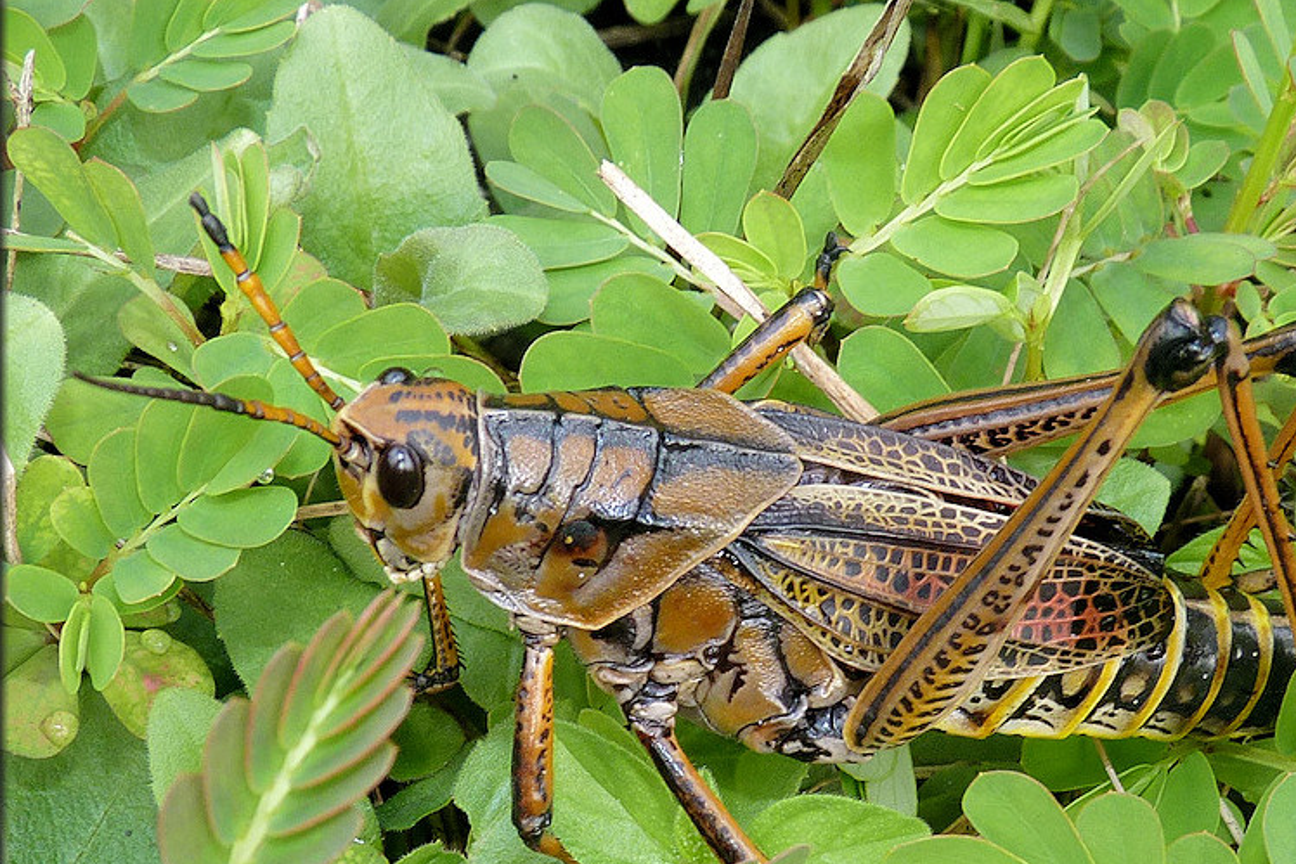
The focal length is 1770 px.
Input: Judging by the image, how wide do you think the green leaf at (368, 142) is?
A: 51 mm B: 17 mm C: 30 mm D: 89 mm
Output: B
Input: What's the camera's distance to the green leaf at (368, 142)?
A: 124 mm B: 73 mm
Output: A
